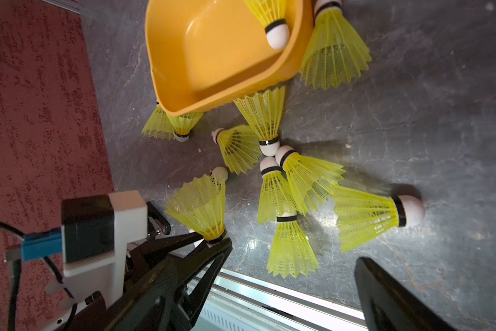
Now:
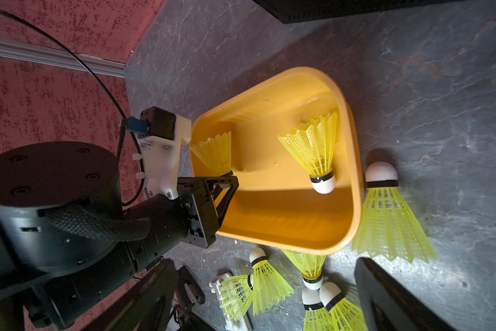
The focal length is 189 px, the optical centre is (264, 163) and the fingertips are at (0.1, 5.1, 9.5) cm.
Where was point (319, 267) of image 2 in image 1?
[274, 121]
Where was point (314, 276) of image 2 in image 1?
[270, 136]
